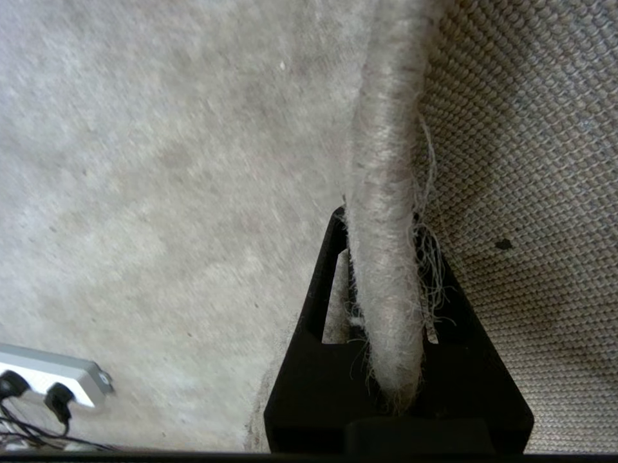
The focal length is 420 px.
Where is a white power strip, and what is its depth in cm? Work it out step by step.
Pixel: (46, 368)
Opposite edges: (40, 394), (51, 353)
Span in the image = sqrt((51 - 40)^2 + (394 - 353)^2) = 42 px
Real span: about 5.7 cm
Depth = focal length * real span / span in the image = 420 * 5.7 / 42 = 57.0 cm
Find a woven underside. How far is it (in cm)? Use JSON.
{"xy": [563, 246], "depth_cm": 20.2}
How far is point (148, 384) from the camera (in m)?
0.536
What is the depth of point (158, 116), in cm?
29.6
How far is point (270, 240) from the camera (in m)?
0.330
